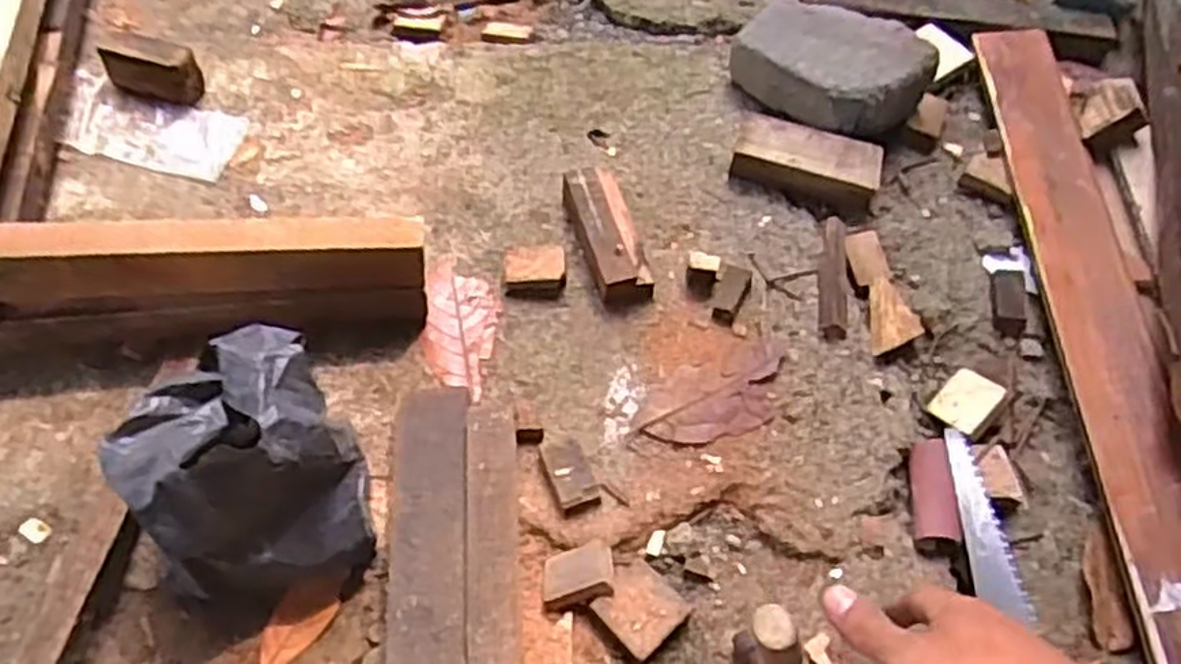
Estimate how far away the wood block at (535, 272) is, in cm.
87.8
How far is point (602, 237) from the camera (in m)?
0.87
